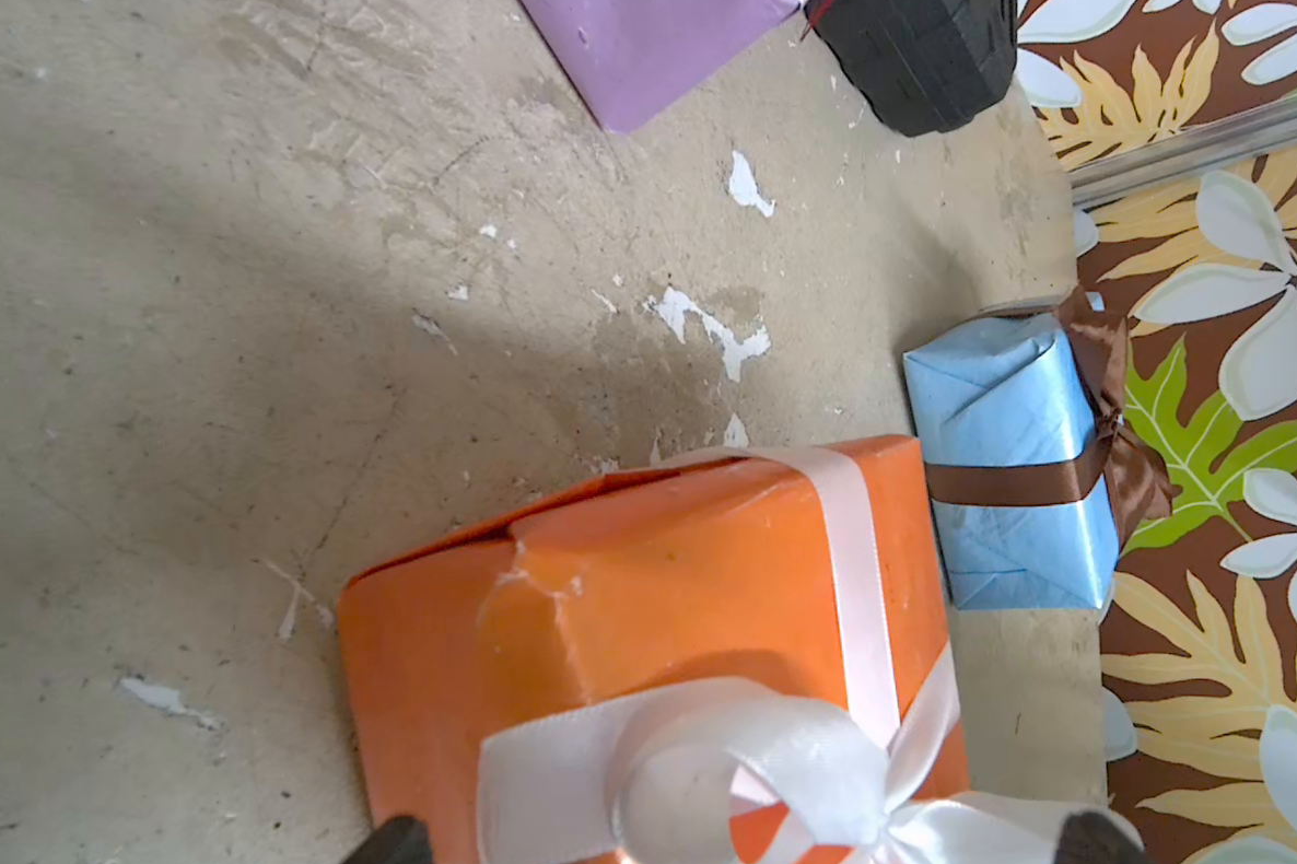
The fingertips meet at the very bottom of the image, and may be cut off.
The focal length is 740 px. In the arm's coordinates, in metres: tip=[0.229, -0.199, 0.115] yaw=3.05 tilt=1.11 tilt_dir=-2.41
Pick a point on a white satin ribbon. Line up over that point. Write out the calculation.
White satin ribbon: at (633, 774)
Where the gripper would land: (659, 839)
Gap right in the image ≈ -0.003 m
Gap up in the image ≈ 0.008 m
Image right, in the arm's axes = (cos(yaw), sin(yaw)) = (cos(3.05), sin(3.05)) = (-0.996, 0.091)
Image up, in the arm's axes = (-sin(yaw), cos(yaw)) = (-0.091, -0.996)
Move = gap right × image right + gap up × image up = -0.003 × (-0.996, 0.091) + 0.008 × (-0.091, -0.996) = (0.002, -0.008) m
Target = tip + move = (0.229, -0.199) + (0.002, -0.008) = (0.231, -0.207) m
Length of the move = √(0.002² + (-0.008)²) = 0.008 m
Lined up already (within 0.02 m)? 0.008 < 0.02, so yes
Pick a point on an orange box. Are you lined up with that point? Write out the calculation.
Orange box: at (655, 579)
Where the gripper would land: (659, 839)
Gap right in the image ≈ 0.005 m
Gap up in the image ≈ 0.035 m
Image right, in the arm's axes = (cos(yaw), sin(yaw)) = (cos(3.05), sin(3.05)) = (-0.996, 0.091)
Image up, in the arm's axes = (-sin(yaw), cos(yaw)) = (-0.091, -0.996)
Move = gap right × image right + gap up × image up = 0.005 × (-0.996, 0.091) + 0.035 × (-0.091, -0.996) = (-0.008, -0.034) m
Target = tip + move = (0.229, -0.199) + (-0.008, -0.034) = (0.221, -0.233) m
Length of the move = √((-0.008)² + (-0.034)²) = 0.035 m
Lined up (within 0.02 m)? 0.035 ≥ 0.02, so no
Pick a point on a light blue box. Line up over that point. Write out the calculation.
Light blue box: at (997, 397)
Where the gripper would land: (659, 839)
Gap right in the image ≈ 0.260 m
Gap up in the image ≈ 0.131 m
Image right, in the arm's axes = (cos(yaw), sin(yaw)) = (cos(3.05), sin(3.05)) = (-0.996, 0.091)
Image up, in the arm's axes = (-sin(yaw), cos(yaw)) = (-0.091, -0.996)
Move = gap right × image right + gap up × image up = 0.260 × (-0.996, 0.091) + 0.131 × (-0.091, -0.996) = (-0.271, -0.107) m
Target = tip + move = (0.229, -0.199) + (-0.271, -0.107) = (-0.042, -0.306) m
Length of the move = √((-0.271)² + (-0.107)²) = 0.291 m
Lined up already (within 0.02 m)? 0.291 ≥ 0.02, so no
